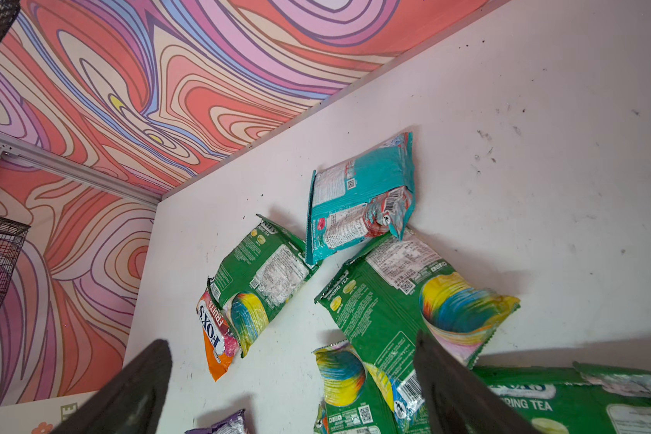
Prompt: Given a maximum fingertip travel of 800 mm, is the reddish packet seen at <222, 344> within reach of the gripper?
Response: Yes

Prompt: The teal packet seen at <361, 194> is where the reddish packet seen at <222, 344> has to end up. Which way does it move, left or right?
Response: Right

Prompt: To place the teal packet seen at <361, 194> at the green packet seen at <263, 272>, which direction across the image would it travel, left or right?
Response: Left

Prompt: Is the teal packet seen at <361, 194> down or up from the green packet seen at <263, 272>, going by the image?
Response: Up

